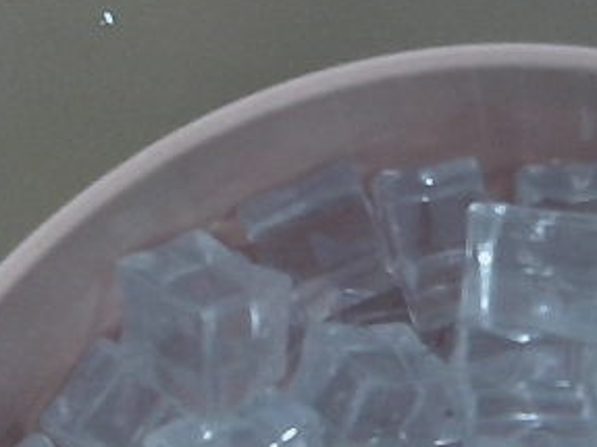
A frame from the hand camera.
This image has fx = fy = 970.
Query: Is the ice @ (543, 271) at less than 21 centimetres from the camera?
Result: Yes.
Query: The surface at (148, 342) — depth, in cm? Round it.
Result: That's 16 centimetres.
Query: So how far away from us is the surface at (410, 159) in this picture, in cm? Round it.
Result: 17 centimetres.
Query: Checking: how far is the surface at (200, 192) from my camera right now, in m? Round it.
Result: Close to 0.15 metres.
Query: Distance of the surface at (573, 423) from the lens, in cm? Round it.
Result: It's roughly 17 centimetres from the lens.
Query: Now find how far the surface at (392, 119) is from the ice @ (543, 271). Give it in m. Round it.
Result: They're about 0.04 metres apart.
